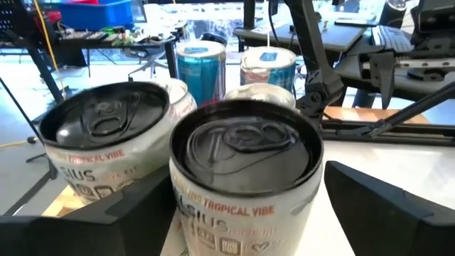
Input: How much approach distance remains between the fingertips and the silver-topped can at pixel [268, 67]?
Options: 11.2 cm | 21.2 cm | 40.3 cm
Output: 11.2 cm
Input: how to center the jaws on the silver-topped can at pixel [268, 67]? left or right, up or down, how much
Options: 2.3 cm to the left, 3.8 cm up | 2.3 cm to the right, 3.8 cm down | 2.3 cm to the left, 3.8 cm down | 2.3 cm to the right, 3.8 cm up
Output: 2.3 cm to the right, 3.8 cm up
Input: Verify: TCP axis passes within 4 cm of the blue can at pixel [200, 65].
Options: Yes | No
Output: No
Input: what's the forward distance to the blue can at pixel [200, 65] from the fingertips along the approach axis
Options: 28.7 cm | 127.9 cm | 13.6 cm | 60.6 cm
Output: 13.6 cm
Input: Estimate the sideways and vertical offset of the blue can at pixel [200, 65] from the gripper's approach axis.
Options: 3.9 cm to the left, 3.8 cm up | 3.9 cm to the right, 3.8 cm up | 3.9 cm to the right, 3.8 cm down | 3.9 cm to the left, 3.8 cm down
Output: 3.9 cm to the left, 3.8 cm up
